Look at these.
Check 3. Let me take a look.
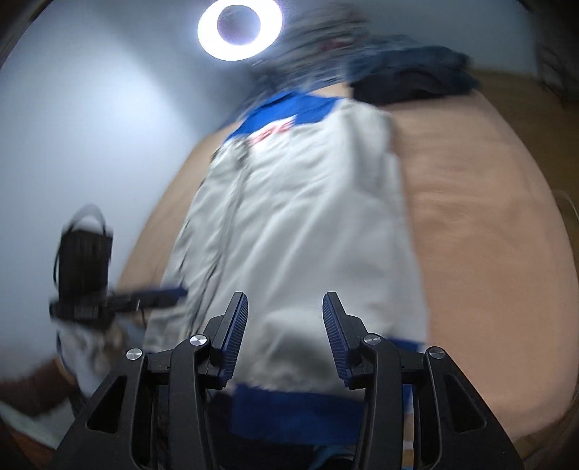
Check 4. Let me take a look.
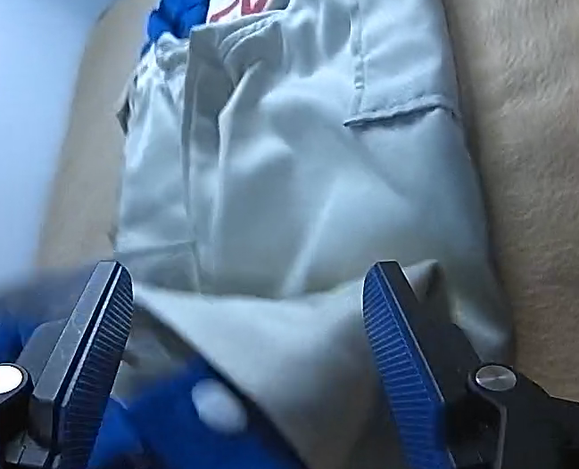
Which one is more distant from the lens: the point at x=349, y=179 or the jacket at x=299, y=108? The jacket at x=299, y=108.
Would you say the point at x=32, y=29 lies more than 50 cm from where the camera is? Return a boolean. True
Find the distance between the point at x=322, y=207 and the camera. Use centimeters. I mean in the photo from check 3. 27.3 cm.
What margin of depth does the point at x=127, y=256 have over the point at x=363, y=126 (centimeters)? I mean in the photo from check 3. 26.3 cm.
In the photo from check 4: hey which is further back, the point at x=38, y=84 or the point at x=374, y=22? The point at x=38, y=84.
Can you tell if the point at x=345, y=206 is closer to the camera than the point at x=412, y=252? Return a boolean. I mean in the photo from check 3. False
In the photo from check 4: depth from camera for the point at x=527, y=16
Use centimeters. 19.6 cm.
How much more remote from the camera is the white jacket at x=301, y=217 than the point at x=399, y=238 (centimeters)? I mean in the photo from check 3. 7.5 cm.
